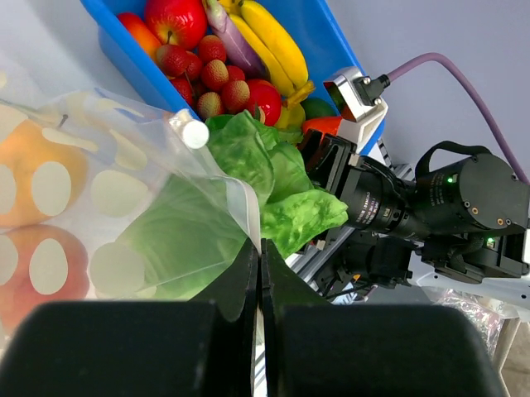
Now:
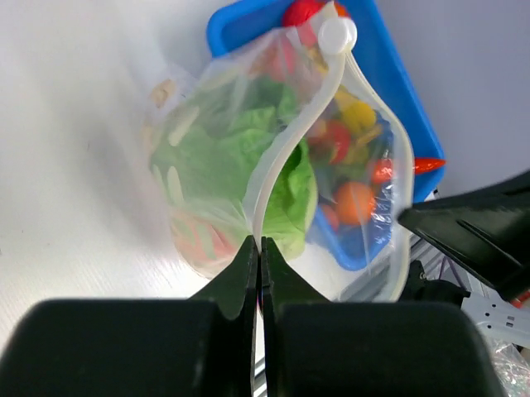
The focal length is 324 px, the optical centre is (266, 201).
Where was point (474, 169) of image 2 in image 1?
[417, 118]
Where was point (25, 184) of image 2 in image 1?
out of view
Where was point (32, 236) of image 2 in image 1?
out of view
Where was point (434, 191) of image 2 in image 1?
[379, 144]
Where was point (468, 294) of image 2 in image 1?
[415, 249]
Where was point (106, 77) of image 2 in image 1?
out of view
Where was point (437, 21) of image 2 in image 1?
out of view
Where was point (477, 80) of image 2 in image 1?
[412, 23]
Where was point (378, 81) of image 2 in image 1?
[306, 31]
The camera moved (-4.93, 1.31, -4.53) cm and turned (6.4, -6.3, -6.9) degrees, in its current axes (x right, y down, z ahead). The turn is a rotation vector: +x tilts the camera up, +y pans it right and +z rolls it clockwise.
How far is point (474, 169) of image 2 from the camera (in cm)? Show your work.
In image 1: (417, 118)
Lens distortion: small
With the camera's turn undone = (417, 118) rotated by (-6.4, 6.3, 6.9) degrees = (467, 173)
Parallax in x = 467 - 474 = -7 px, too small to triangulate
Depth ~ 74.6 cm
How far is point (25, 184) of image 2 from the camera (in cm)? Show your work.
In image 1: out of view, so can't triangulate
Depth ~ 38.2 cm
